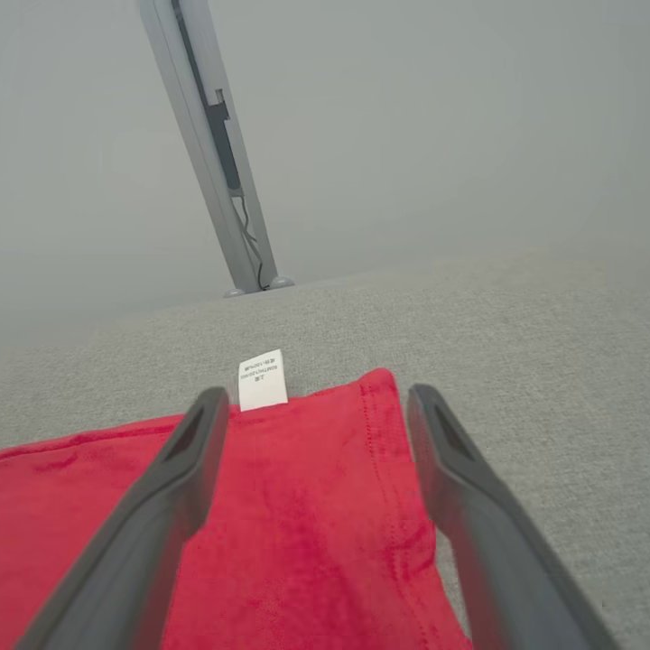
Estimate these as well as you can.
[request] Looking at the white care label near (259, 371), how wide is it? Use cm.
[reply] Somewhere near 2.5 centimetres.
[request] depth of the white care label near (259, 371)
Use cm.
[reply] Estimated at 24.0 centimetres.
